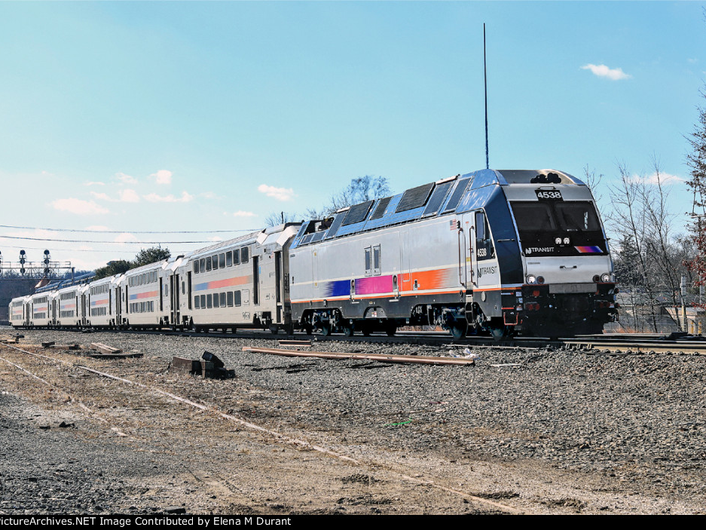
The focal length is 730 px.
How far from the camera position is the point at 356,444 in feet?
25.8

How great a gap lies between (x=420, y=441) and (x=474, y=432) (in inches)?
31.6

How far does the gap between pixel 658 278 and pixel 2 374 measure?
41.3 metres

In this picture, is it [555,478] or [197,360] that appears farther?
[197,360]

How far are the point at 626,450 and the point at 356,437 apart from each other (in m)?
2.88

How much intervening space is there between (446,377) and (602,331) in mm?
4731

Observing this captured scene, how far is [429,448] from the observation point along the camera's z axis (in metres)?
7.62

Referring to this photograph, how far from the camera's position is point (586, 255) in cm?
1539

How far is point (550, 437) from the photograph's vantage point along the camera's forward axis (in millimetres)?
7980

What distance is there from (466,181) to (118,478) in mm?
12109

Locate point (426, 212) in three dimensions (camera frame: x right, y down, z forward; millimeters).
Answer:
(1788, -1289, 17800)

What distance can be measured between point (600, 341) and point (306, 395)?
7.56 m

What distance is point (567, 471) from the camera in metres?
6.54

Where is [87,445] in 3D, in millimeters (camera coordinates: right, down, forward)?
(-2776, 1885, 7681)

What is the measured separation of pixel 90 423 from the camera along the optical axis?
9.29m

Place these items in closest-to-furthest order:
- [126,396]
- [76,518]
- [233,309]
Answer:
[76,518] → [126,396] → [233,309]

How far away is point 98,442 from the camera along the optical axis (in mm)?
7848

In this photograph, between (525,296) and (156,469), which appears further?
(525,296)

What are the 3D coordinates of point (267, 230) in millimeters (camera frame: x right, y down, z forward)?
(-3292, -1340, 28264)

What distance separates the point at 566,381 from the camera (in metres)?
11.2

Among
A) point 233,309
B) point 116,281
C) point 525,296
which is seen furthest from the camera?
point 116,281

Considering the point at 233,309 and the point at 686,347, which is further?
the point at 233,309

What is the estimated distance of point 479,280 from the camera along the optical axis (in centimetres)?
1553
